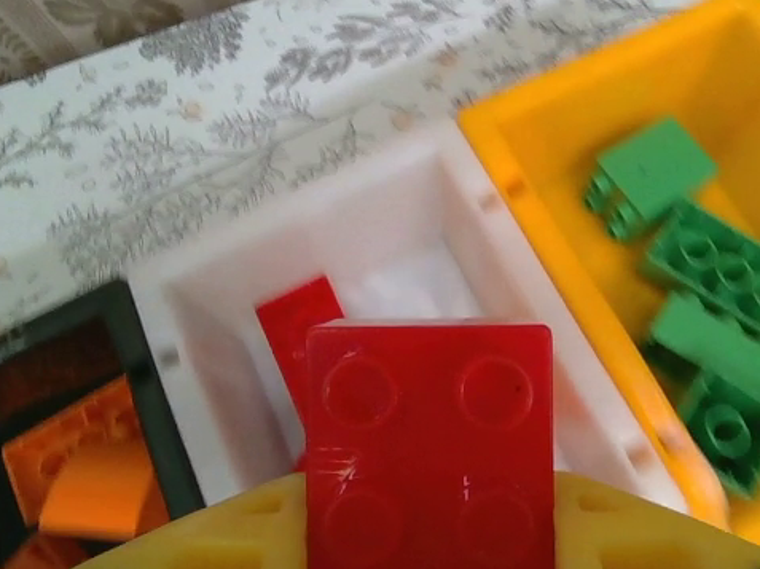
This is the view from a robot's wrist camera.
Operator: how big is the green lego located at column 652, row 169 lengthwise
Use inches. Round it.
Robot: It's 2 in long.
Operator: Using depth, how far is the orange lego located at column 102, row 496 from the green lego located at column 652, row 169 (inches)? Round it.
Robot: Around 9 in.
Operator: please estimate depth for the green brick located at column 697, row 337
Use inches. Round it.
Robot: Estimated at 9 in.
